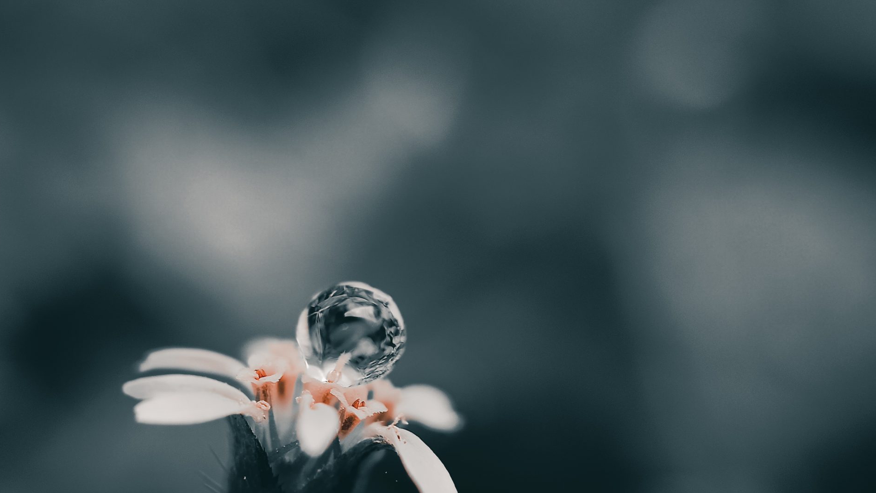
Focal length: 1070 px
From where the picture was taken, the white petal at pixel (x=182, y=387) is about 0.036 m away.
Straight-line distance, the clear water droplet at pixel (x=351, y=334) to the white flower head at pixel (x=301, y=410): 0.005 m.
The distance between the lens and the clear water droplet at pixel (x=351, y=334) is 0.038 m.
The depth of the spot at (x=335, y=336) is 0.038 m.
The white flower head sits 0.035 m from the camera.
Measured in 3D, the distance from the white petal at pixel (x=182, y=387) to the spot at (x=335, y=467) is 0.006 m.
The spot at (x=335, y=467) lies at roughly 0.037 m from the camera.
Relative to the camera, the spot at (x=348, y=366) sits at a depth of 0.039 m.
